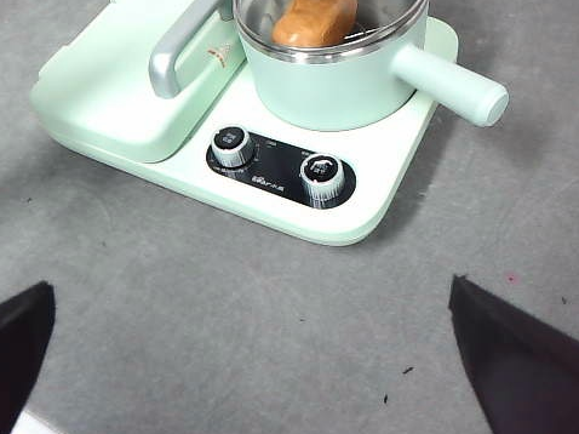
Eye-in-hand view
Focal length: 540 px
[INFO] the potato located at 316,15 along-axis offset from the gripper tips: 13 inches
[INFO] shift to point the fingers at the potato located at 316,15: 2 inches to the right, 1 inch up
